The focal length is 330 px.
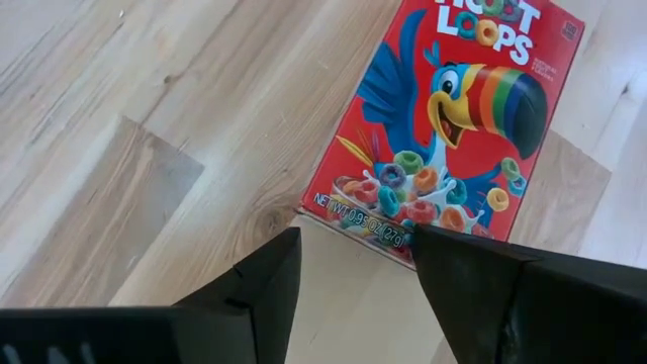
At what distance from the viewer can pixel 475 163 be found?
0.12 meters

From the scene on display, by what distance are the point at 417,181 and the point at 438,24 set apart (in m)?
0.06

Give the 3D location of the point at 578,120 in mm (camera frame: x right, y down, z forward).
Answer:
(117, -30, 150)

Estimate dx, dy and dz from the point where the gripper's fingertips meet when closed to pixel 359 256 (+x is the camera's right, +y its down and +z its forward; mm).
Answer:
(3, 11, 27)

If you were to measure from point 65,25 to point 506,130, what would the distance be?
173 mm

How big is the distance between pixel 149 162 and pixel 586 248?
0.19m

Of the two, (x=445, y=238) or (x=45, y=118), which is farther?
(x=45, y=118)

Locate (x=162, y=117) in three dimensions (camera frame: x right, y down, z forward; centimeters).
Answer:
(-6.5, -2.7, 12.9)

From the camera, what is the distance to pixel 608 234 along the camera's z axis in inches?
5.90

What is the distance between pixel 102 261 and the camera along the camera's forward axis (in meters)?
0.12

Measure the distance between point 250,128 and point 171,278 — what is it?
0.07 m

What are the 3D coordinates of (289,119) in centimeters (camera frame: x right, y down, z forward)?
(-1.5, -2.7, 13.5)

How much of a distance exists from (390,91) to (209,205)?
0.08m

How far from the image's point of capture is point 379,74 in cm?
11.8

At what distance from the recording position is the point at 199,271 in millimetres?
129

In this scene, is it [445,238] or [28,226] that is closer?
[445,238]

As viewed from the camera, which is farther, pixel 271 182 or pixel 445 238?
pixel 271 182

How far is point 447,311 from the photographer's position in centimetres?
8.3

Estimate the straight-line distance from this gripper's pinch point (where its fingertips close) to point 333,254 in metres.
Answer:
0.03

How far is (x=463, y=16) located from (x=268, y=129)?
0.286ft

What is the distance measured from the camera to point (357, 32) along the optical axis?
0.455 feet

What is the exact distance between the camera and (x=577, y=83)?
0.492 ft

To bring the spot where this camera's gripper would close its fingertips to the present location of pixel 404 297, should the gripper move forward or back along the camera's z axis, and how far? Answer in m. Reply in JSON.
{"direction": "forward", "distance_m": 0.029}

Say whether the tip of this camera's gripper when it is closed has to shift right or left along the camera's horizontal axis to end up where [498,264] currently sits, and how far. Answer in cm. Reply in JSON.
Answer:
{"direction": "right", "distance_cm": 2.5}

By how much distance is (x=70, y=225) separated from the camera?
12.4 cm
